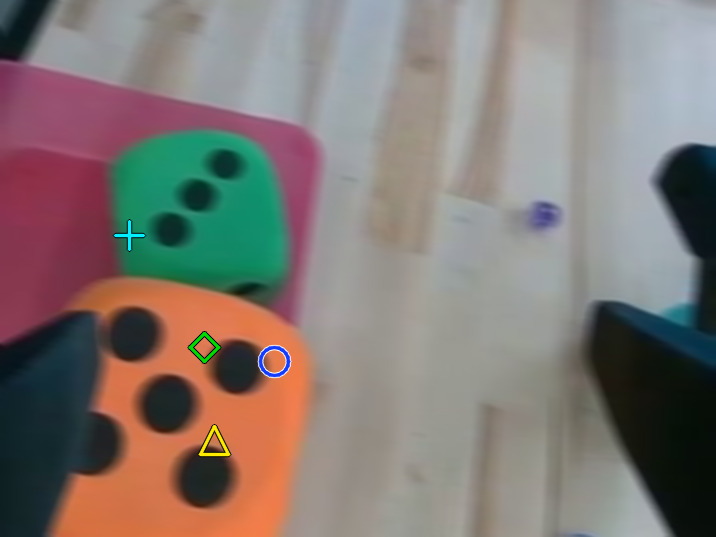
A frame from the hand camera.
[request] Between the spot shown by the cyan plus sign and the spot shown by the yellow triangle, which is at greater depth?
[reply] spot shown by the cyan plus sign
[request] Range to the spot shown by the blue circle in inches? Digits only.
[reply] 8.2
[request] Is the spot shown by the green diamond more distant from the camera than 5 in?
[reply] yep
